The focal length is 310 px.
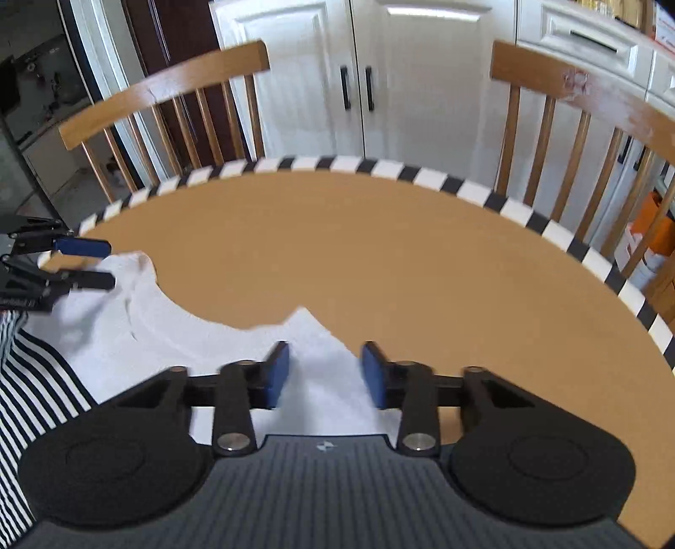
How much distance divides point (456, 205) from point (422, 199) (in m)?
0.032

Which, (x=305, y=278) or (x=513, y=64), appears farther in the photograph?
(x=513, y=64)

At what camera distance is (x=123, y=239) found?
30.1 cm

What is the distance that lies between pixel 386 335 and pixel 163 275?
0.202 meters

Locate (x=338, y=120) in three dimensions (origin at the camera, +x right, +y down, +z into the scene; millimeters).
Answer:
(5, -509, 897)

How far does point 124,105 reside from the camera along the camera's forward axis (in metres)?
0.417

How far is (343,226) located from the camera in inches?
10.44

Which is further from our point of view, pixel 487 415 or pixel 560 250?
pixel 560 250

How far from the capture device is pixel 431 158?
90.1cm

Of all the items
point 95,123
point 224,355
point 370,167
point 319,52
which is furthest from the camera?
point 319,52

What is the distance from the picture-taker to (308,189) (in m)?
0.305

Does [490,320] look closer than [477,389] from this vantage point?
No

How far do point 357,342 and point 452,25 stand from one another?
824mm

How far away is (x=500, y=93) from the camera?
0.651 m

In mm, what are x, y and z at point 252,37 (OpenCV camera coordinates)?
(-257, -753, 720)

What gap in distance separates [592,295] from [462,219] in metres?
0.134

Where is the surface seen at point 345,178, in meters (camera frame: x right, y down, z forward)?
(0.010, -0.108, 0.312)

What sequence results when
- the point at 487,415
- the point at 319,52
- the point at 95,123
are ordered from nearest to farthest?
the point at 487,415, the point at 95,123, the point at 319,52

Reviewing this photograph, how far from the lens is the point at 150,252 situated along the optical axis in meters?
0.280

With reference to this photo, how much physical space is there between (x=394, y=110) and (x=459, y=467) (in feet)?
3.105

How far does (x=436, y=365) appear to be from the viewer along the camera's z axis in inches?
7.14

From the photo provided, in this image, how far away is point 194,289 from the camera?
0.791ft

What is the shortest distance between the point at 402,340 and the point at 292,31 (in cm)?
92.0
